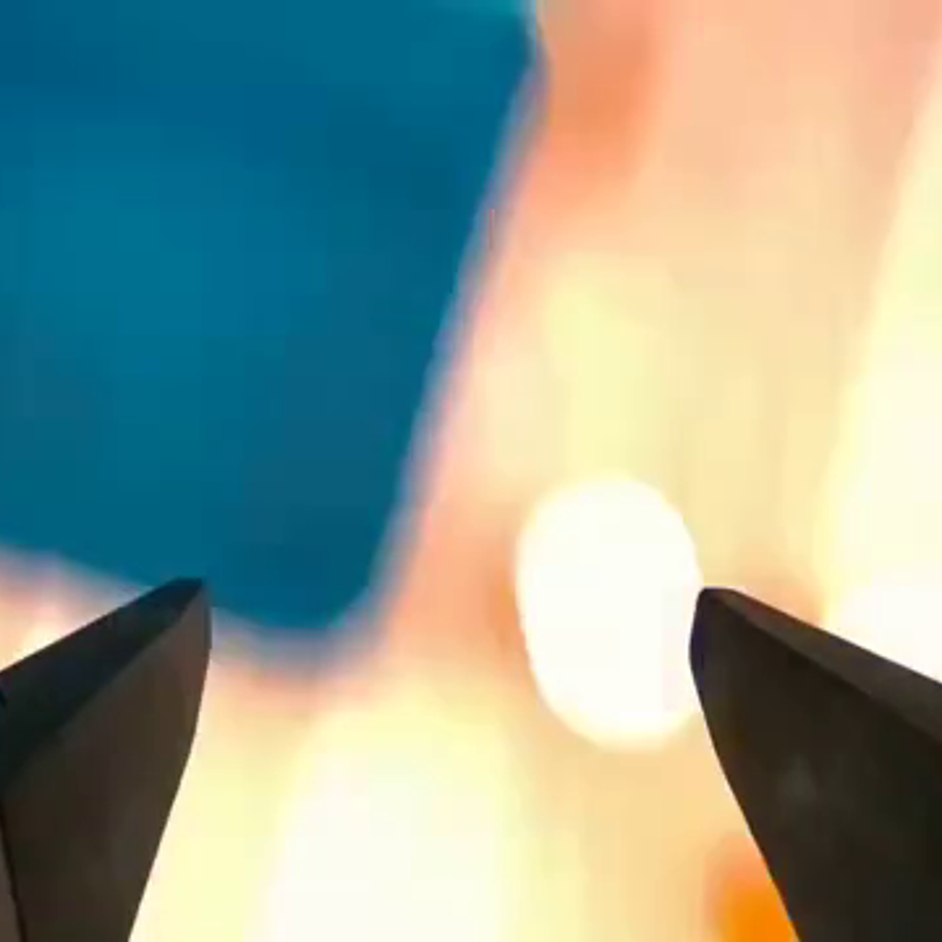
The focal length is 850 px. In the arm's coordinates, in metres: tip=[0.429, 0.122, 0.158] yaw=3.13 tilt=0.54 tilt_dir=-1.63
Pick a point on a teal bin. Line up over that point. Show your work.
Teal bin: at (179, 179)
Going straight down, the gripper lands at: (396, 635)
Error right in the picture ≈ -0.073 m
Error up in the picture ≈ 0.150 m
Picture right, in the arm's axes = (cos(yaw), sin(yaw)) = (cos(3.13), sin(3.13)) = (-1.000, 0.012)
Picture up, in the arm's axes = (-sin(yaw), cos(yaw)) = (-0.012, -1.000)
Move = error right × picture right + error up × picture up = -0.073 × (-1.000, 0.012) + 0.150 × (-0.012, -1.000) = (0.071, -0.151) m
New position = tip + move = (0.429, 0.122) + (0.071, -0.151) = (0.500, -0.029) m
Distance to move = √(0.071² + (-0.151)²) = 0.167 m
Lined up before moving (within 0.02 m)? 0.167 ≥ 0.02, so no
